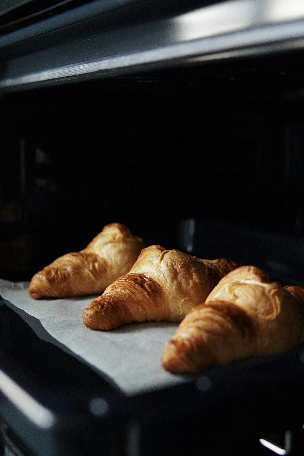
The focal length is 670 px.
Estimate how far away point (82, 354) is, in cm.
48.6
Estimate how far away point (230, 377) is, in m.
0.433
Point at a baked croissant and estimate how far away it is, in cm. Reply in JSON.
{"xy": [156, 289], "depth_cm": 54.3}
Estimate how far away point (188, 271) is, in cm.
55.1
